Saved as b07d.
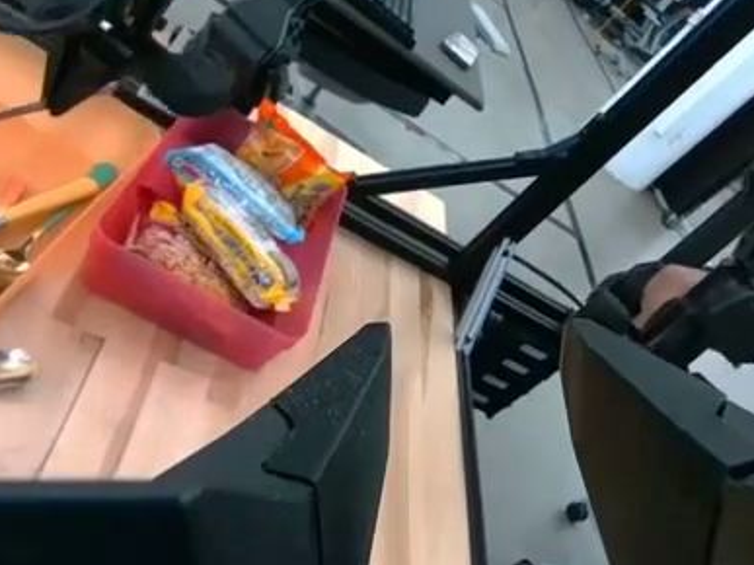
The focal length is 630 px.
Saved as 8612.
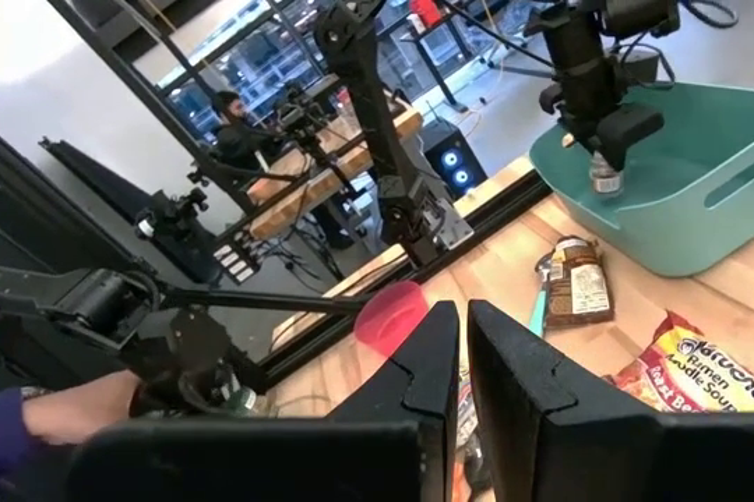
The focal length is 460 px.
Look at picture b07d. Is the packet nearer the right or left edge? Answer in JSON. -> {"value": "left"}
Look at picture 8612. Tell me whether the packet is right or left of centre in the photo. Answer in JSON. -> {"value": "right"}
